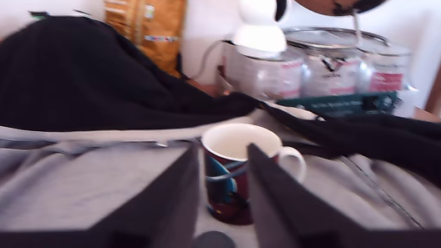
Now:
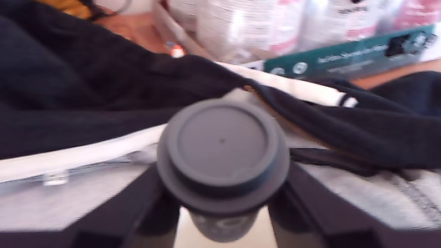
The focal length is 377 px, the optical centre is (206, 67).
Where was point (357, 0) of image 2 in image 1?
[333, 70]
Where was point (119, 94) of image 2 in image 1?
[193, 113]
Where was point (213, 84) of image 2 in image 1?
[243, 105]
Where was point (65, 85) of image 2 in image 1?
[168, 102]
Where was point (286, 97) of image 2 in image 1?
[283, 113]
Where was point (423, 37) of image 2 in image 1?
[389, 99]
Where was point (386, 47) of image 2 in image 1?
[361, 103]
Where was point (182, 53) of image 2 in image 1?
[228, 94]
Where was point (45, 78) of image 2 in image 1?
[160, 97]
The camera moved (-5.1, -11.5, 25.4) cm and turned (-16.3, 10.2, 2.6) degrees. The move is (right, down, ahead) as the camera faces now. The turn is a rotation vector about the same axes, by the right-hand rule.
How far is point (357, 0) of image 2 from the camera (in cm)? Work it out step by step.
Match in image 1: (333, 70)
Lens distortion: small
With the camera's turn undone = (333, 70) rotated by (16.3, -10.2, -2.6) degrees = (263, -42)
Shift in x = 263 - 357 = -94 px
Pixels from centre = 263 - 206 = 57 px
Depth = (focal length * move right - pixels from centre * move ahead) / shift = (377 * (-5.1) - 57 * 25.4) / (-94) = (-1922.7 - 1447.8) / (-94) = -3370.5 / (-94) = 35.9 cm
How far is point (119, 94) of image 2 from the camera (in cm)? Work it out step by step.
Match in image 1: (193, 113)
Lens distortion: small
With the camera's turn undone = (193, 113) rotated by (16.3, -10.2, -2.6) degrees = (124, 7)
Shift in y = 7 - 94 = -87 px
Pixels from centre = 7 - 67 = -60 px
Depth = (focal length * move down - pixels from centre * move ahead) / shift = (377 * (-11.5) - (-60) * 25.4) / (-87) = (-4335.5 - (-1524)) / (-87) = -2811.5 / (-87) = 32.3 cm
